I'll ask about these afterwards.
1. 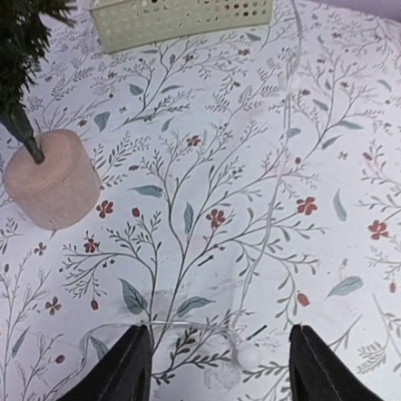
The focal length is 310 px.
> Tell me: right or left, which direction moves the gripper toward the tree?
left
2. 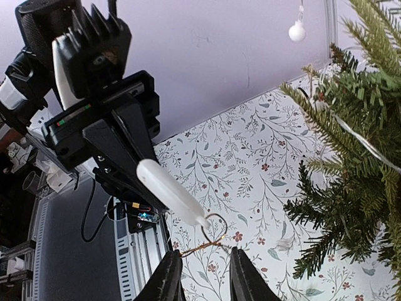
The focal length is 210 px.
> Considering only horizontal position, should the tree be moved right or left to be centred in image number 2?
left
